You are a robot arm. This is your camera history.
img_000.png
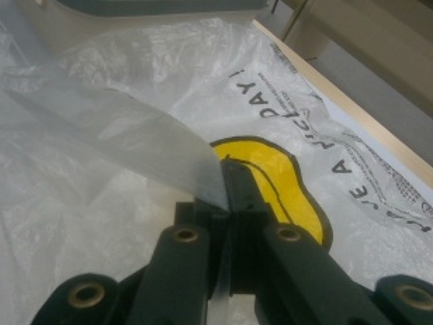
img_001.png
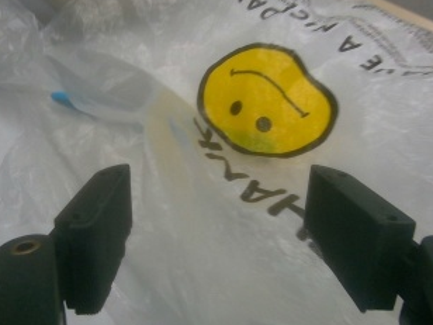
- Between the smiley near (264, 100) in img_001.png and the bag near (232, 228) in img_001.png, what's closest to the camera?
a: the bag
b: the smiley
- a
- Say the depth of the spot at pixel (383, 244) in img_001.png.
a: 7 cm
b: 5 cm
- a
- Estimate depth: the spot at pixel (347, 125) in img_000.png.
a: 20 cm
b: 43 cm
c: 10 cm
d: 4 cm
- b
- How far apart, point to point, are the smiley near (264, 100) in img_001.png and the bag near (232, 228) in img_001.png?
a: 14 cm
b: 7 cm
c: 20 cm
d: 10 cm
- d
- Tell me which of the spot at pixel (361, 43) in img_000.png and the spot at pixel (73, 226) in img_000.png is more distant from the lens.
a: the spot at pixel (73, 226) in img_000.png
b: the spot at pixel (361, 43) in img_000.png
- b
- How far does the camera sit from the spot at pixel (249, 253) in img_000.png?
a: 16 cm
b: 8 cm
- b
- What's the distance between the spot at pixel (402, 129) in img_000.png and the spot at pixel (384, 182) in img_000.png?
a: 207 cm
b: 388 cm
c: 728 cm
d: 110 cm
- a
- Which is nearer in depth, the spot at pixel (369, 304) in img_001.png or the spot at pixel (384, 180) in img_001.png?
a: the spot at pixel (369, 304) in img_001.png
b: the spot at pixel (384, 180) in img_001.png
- a
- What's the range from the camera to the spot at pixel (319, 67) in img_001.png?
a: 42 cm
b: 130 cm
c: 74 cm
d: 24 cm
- d
